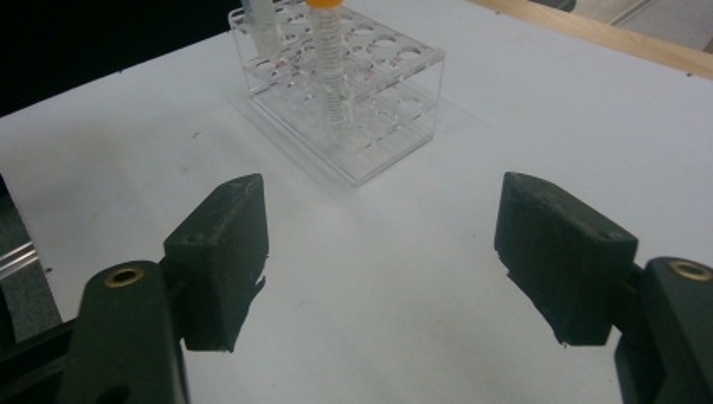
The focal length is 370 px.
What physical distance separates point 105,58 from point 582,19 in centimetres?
60.0

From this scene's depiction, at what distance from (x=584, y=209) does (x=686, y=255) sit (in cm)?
20.0

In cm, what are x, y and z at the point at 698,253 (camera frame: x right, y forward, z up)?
(20.1, 21.3, -3.0)

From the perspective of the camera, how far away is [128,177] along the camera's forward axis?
0.28 m

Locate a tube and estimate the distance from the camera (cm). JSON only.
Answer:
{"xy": [330, 76], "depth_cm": 22.7}

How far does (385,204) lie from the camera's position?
249 mm

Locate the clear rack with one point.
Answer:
(353, 101)

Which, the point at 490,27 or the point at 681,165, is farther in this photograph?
the point at 490,27

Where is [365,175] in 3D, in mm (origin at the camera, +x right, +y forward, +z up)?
(7, 264, 19)

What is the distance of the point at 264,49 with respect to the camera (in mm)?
264

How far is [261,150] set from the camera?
28.8 cm

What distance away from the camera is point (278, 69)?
267 millimetres

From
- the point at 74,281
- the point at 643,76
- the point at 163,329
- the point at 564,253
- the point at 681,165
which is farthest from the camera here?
the point at 643,76

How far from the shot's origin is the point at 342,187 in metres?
0.26

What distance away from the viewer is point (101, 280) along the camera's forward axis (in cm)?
6.7

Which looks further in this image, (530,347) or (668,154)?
(668,154)

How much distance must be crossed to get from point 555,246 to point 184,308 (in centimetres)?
7.8

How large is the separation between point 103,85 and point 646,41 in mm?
584

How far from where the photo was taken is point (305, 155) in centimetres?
28.3
